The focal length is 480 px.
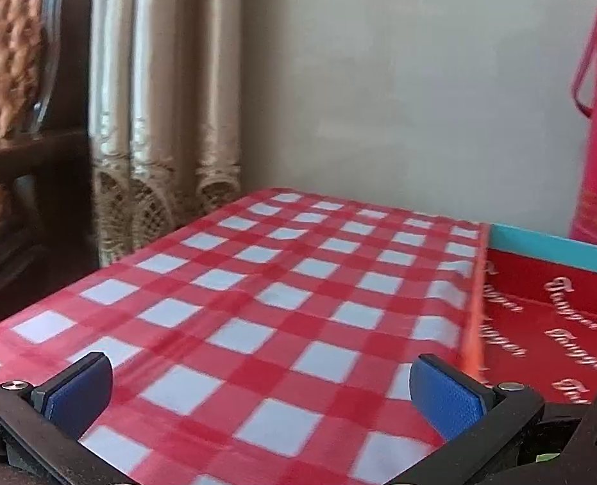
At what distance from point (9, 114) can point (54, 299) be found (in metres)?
0.480

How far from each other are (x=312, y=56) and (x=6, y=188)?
0.491 meters

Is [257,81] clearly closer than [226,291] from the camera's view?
No

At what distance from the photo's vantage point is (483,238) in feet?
1.085

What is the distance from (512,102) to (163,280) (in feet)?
1.544

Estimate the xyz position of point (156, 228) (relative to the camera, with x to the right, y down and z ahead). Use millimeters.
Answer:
(-186, -18, 609)

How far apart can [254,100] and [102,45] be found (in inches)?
9.22

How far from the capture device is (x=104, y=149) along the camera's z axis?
596 millimetres

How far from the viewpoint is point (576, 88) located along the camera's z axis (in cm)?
46.6

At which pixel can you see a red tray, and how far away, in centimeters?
(578, 319), 33.2 centimeters

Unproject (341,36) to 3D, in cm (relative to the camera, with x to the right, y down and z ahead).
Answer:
(6.2, -27.8, 60.7)

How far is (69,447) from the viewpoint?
0.069 m

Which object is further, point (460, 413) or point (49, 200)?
point (49, 200)

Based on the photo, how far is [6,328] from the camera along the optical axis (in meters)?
0.261

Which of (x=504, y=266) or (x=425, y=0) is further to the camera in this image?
(x=425, y=0)

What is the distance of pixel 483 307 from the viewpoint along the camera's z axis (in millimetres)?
346

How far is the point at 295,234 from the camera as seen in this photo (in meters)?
0.480

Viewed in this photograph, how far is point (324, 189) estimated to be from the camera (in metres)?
0.675
